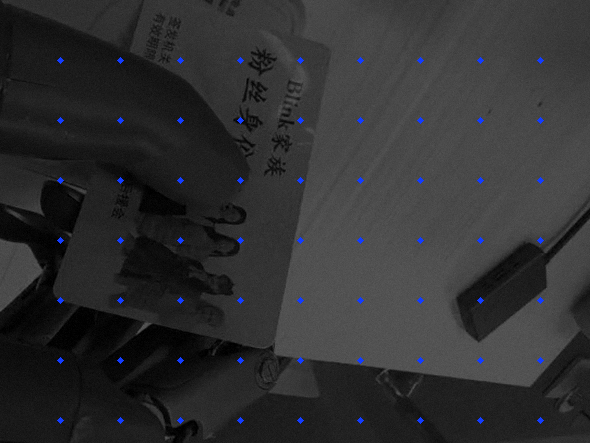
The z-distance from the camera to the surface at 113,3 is 130 mm.
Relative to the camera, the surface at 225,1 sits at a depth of 147 mm.
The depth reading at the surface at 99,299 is 112 mm.
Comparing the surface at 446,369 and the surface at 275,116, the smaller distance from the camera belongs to the surface at 275,116.
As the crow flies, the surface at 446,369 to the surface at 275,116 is 391 mm.
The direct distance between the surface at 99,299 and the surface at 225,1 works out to 99 mm.
